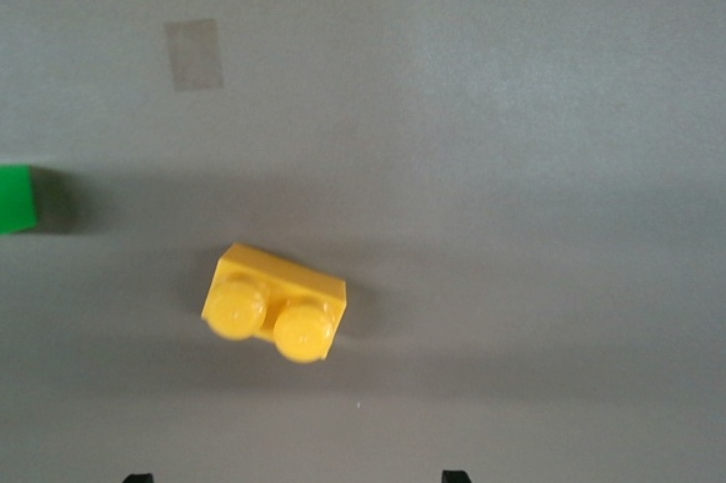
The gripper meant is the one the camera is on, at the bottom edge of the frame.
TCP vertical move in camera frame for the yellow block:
up
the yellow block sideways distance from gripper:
left by 18 millimeters
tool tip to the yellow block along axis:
61 millimeters
